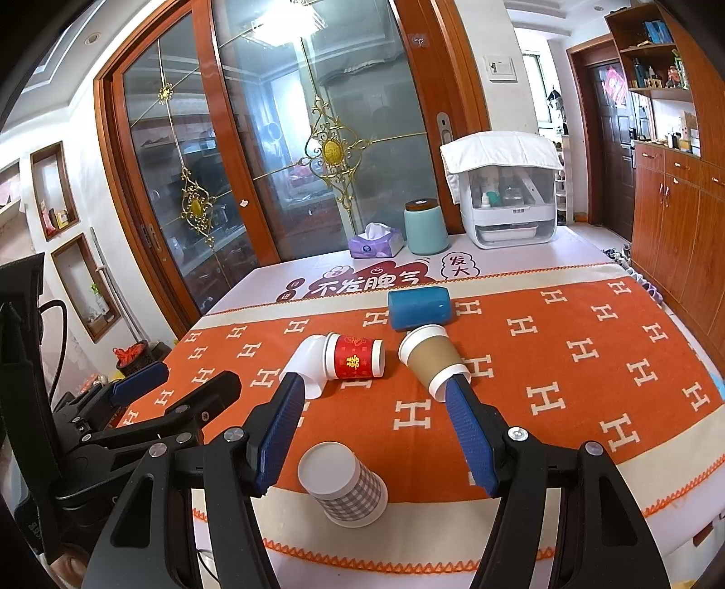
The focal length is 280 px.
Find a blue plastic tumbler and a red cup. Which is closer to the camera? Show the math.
Blue plastic tumbler: pixel (413, 307), depth: about 45.1 cm
Red cup: pixel (351, 359), depth: about 37.3 cm
Compare the depths: 37.3 < 45.1
Answer: red cup
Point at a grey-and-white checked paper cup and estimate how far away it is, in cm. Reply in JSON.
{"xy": [351, 494], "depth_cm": 19.5}
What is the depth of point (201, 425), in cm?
11.0
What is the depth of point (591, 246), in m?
0.571
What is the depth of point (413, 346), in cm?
35.1
